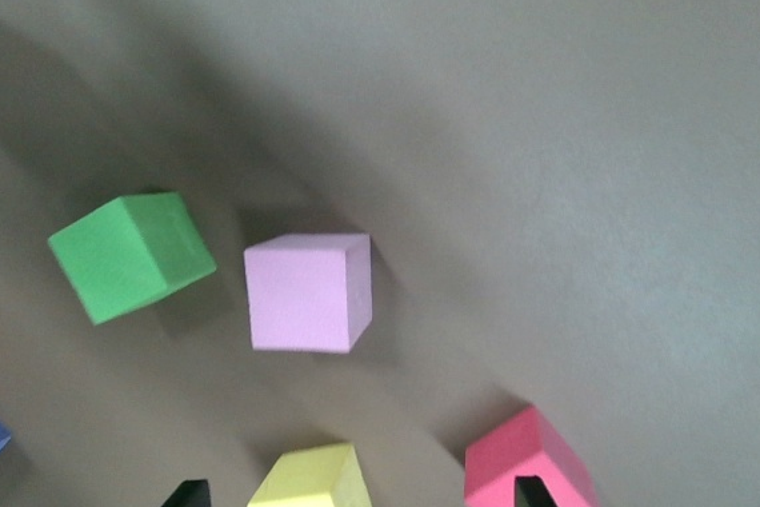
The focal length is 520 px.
L/R offset to the reddish-pink block at pixel (504, 456): Right by 79 millimeters
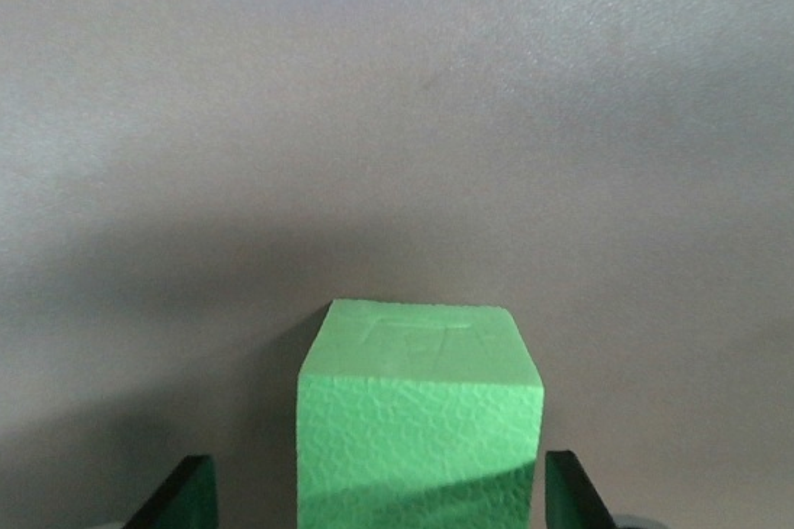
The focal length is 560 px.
L/R offset to the green cube at pixel (419, 464): Right by 11 millimeters
